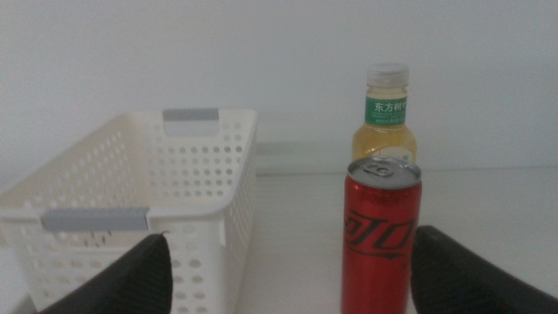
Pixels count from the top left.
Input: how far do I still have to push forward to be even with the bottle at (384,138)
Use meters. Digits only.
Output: 0.273
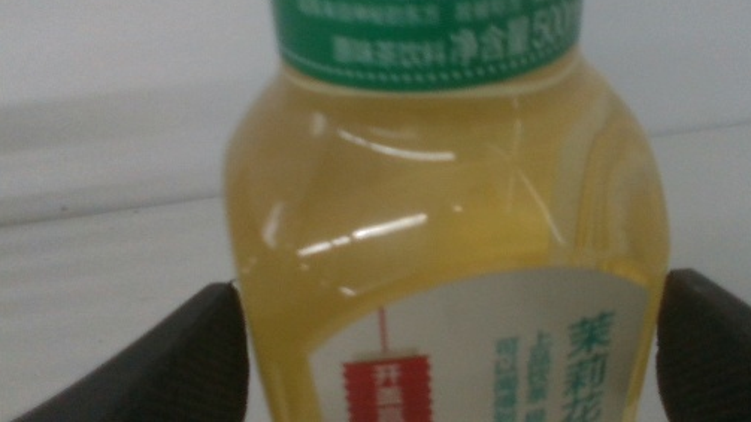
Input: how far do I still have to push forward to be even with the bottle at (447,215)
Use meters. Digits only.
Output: 0.167
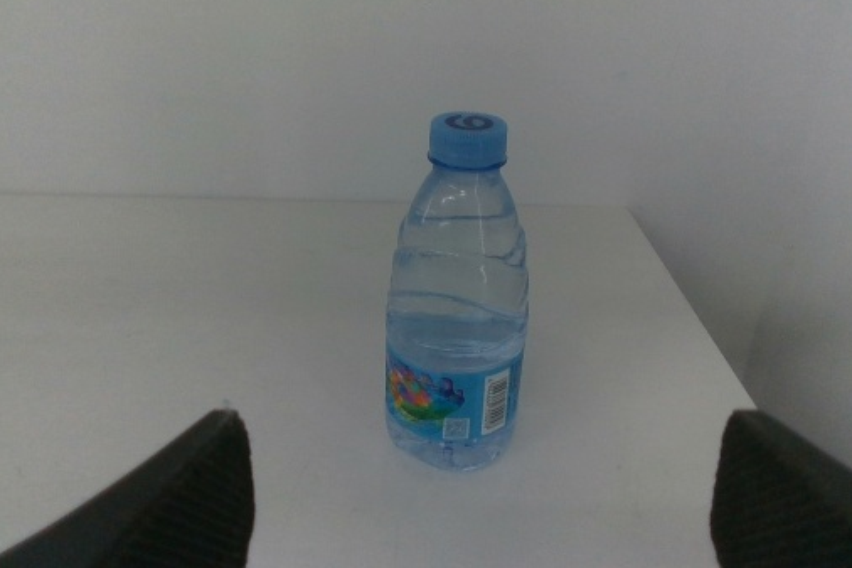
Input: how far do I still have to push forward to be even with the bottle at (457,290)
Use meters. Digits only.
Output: 0.201
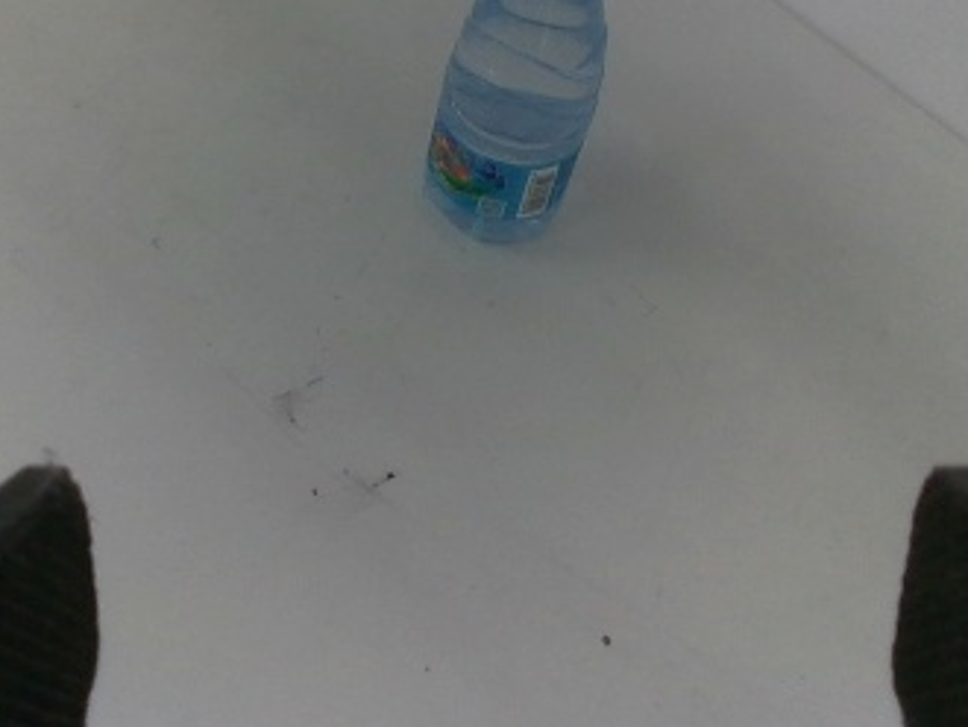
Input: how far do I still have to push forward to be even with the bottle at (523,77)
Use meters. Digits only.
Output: 0.396
